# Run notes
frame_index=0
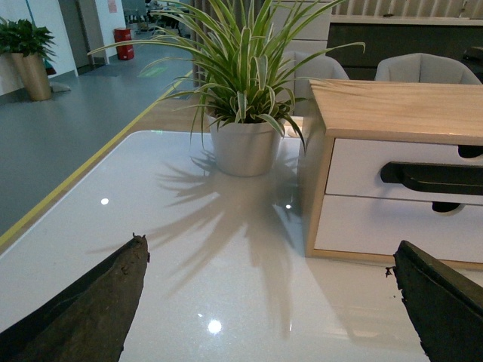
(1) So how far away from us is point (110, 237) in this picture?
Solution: 49.3 cm.
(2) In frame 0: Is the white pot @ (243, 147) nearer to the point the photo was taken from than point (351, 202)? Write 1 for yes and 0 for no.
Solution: 0
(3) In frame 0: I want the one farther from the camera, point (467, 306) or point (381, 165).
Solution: Point (381, 165).
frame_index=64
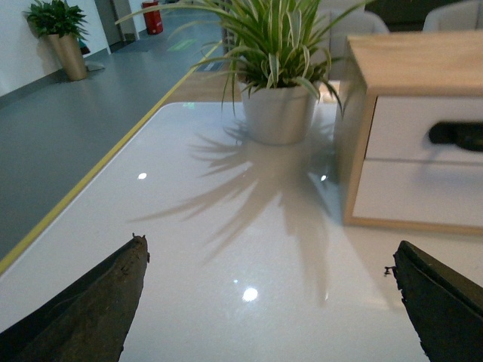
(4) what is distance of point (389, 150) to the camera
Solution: 34.8 cm.
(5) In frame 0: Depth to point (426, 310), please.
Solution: 8.4 cm.
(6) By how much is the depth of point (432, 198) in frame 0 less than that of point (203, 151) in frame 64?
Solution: 27.2 cm.
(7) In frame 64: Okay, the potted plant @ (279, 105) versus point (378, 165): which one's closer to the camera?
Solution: Point (378, 165).
